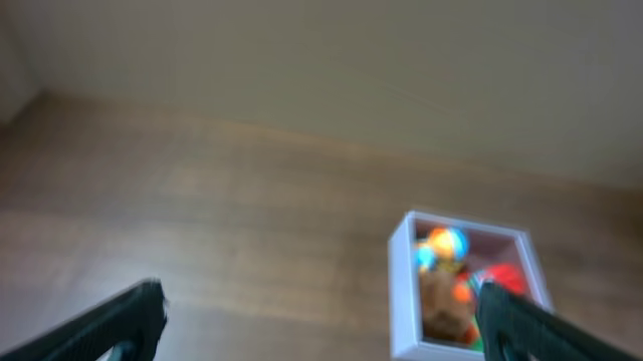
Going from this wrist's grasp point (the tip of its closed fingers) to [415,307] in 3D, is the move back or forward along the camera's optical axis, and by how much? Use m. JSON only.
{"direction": "forward", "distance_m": 0.311}

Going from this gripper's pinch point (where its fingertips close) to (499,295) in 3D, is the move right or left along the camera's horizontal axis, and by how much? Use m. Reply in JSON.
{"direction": "right", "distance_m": 0.046}

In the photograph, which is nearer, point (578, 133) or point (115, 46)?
point (115, 46)

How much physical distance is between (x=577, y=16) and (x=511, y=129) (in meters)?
0.223

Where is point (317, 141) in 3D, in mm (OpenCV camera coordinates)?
(-10, -83, 688)

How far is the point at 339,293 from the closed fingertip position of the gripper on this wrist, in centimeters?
42.5

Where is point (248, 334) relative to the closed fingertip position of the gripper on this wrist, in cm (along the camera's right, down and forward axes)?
(-10.0, 17.5, 34.7)

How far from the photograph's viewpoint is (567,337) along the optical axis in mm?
62

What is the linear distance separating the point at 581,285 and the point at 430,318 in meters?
0.360

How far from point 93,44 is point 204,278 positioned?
1.527 feet

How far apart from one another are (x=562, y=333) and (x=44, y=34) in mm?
797

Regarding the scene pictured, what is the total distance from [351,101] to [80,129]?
519 millimetres

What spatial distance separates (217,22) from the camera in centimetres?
52.8

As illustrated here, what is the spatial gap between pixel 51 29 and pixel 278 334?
2.102 ft

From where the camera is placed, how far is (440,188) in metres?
0.661

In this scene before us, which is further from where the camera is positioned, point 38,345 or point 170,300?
point 170,300

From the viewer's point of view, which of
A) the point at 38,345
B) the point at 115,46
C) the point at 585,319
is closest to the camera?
the point at 38,345

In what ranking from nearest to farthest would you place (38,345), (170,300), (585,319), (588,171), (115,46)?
(38,345), (170,300), (585,319), (115,46), (588,171)

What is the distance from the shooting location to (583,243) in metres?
0.628

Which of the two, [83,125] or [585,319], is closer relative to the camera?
[585,319]

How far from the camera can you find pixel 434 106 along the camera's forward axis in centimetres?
62.0

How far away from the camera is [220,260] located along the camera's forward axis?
0.502m

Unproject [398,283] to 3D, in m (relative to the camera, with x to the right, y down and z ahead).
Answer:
(0.112, 0.151, 0.483)

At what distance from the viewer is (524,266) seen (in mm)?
488

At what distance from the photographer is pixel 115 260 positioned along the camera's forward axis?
477 millimetres

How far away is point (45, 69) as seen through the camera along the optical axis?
63.0 centimetres

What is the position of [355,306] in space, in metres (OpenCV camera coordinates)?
(0.049, 0.188, 0.488)
